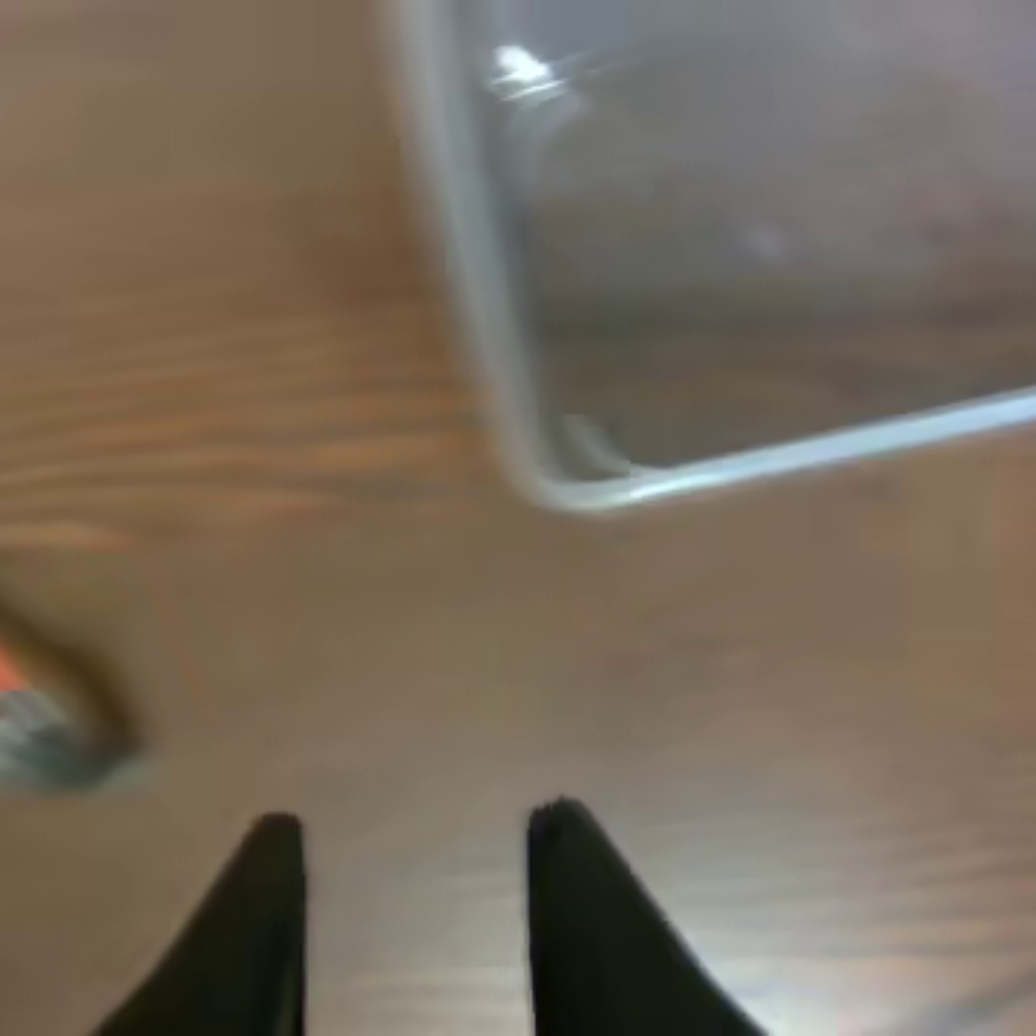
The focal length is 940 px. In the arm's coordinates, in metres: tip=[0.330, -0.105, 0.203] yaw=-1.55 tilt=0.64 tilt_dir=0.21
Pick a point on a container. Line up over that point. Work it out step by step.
Container: at (853, 228)
Where the gripper would land: (539, 732)
Gap right in the image ~ 0.108 m
Gap up in the image ~ 0.171 m
Image right, in the arm's axes = (cos(yaw), sin(yaw)) = (cos(-1.55), sin(-1.55)) = (0.021, -1.000)
Image up, in the arm's axes = (-sin(yaw), cos(yaw)) = (1.000, 0.021)
Move = gap right * image right + gap up * image up = 0.108 * (0.021, -1.000) + 0.171 * (1.000, 0.021) = (0.173, -0.104) m
New position = tip + move = (0.330, -0.105) + (0.173, -0.104) = (0.503, -0.209) m
Length of the move = sqrt(0.173**2 + (-0.104)**2) = 0.202 m
Already lined up (within 0.02 m)? 0.202 >= 0.02, so no
